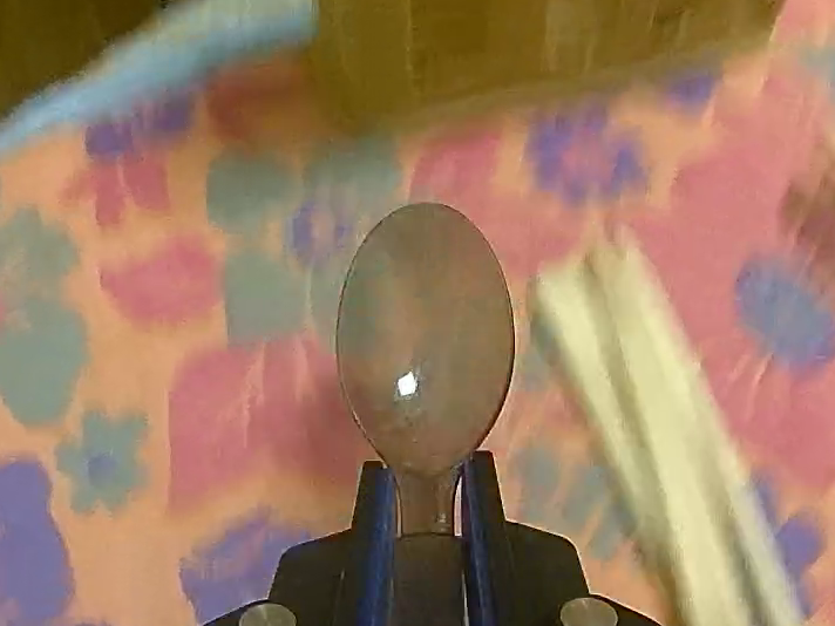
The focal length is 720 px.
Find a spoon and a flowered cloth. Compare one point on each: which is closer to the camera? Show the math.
Spoon: pixel (428, 329), depth ≈ 14.0 cm
Flowered cloth: pixel (95, 420), depth ≈ 16.6 cm
Depths: 14.0 < 16.6
Answer: spoon
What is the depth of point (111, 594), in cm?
14.2
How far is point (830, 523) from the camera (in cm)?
15.2
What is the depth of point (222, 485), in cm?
15.8
